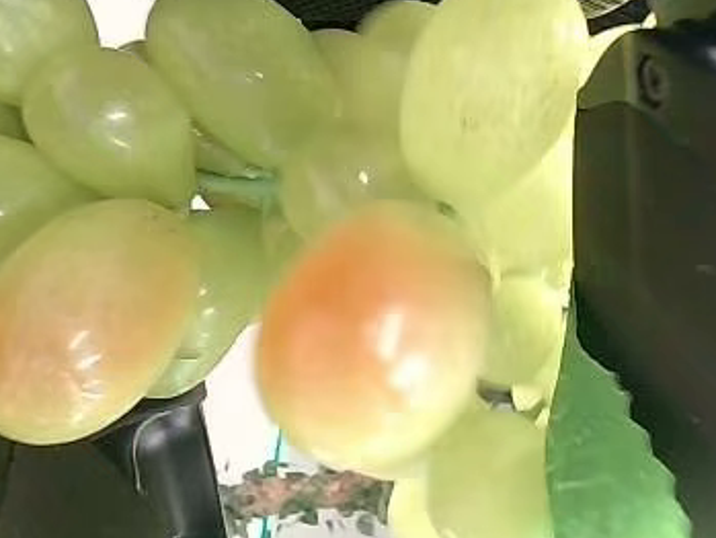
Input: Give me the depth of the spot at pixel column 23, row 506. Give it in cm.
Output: Around 9.5 centimetres.
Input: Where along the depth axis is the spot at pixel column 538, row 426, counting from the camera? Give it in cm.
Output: Close to 8.4 centimetres.
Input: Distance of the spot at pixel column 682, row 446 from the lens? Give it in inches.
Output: About 2.7 inches.
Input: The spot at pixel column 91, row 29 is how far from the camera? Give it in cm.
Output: Somewhere near 8.6 centimetres.
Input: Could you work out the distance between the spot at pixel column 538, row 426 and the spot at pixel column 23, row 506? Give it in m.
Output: They're about 0.074 metres apart.
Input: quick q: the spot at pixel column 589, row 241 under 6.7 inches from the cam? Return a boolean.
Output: True
